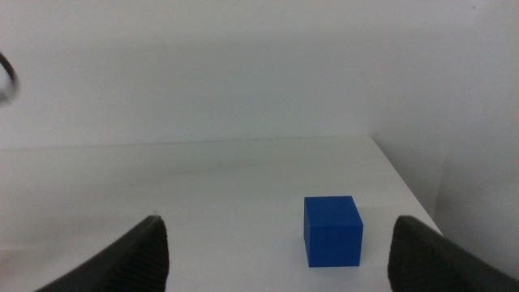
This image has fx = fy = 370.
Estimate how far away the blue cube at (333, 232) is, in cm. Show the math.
True span ≈ 6.8 cm
Edges: (332, 196), (334, 266)
Span in the image = √((334 - 332)² + (266 - 196)²) = 70 px
Depth = focal length · true span / span in the image = 370 · 6.8 / 70 = 35.9 cm
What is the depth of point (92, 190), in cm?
52.2
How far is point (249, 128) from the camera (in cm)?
65.2
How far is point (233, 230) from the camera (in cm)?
42.4
